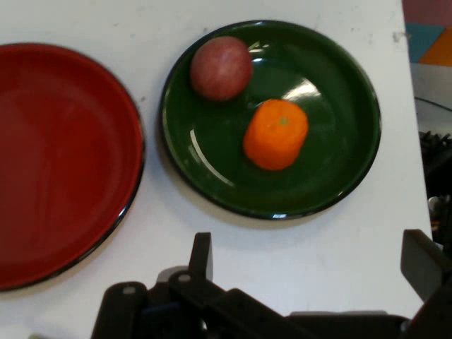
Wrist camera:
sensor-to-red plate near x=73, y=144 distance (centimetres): 43.8
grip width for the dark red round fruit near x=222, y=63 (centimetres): 6.3
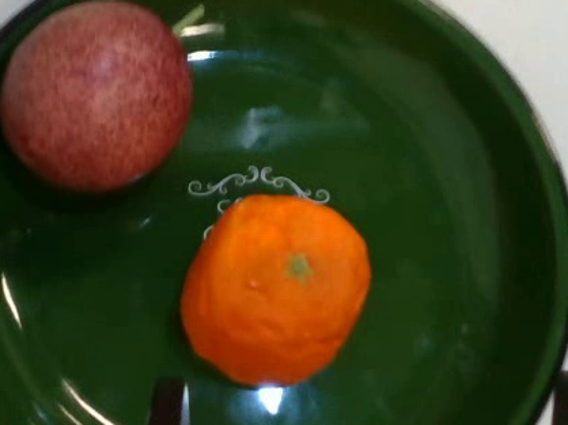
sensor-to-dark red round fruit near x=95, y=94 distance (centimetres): 26.2
